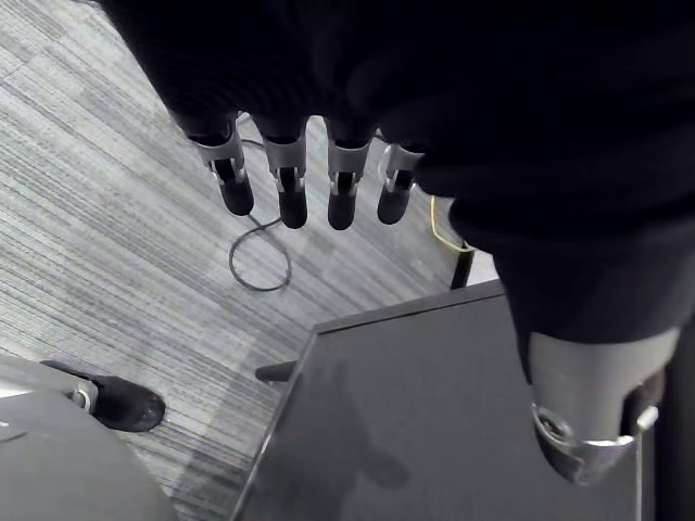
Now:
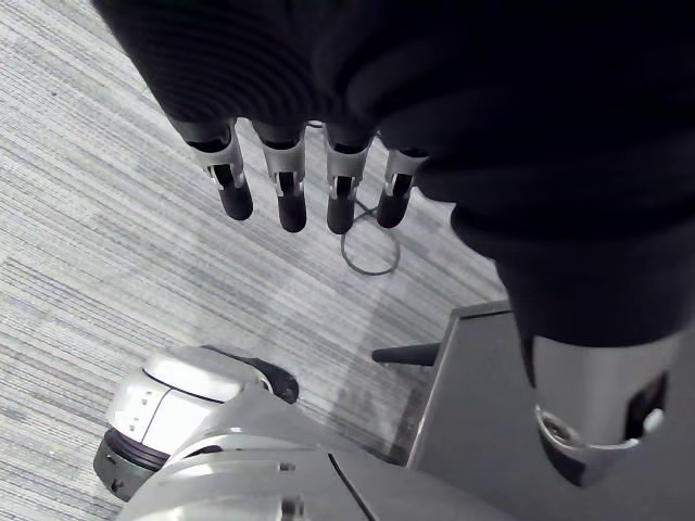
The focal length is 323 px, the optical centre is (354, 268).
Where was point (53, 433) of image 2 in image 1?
out of view
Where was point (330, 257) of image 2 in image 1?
[216, 270]
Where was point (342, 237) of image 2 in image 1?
[231, 250]
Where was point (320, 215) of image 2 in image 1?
[209, 226]
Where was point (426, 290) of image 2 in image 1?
[320, 307]
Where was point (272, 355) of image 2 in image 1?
[135, 373]
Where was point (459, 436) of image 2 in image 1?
[291, 447]
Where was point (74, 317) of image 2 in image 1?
out of view
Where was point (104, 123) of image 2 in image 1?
out of view
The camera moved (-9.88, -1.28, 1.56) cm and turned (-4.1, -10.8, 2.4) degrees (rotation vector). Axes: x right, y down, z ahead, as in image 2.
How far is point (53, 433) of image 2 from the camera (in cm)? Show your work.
In image 1: out of view, so can't triangulate
Depth by eye ≈ 44.6 cm
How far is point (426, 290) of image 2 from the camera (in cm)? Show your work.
In image 1: (320, 307)
Lens distortion: small
With the camera's turn undone = (320, 307) rotated by (4.1, 10.8, -2.4) degrees = (382, 284)
Shift in x = 382 - 426 = -44 px
Pixels from centre = 382 - 354 = 28 px
Depth = (focal length · move right - pixels from centre · move ahead) / shift = (323 · (-9.88) - 28 · 1.56) / (-44) = (-3191.24 - 43.68) / (-44) = -3234.92 / (-44) = 73.5 cm
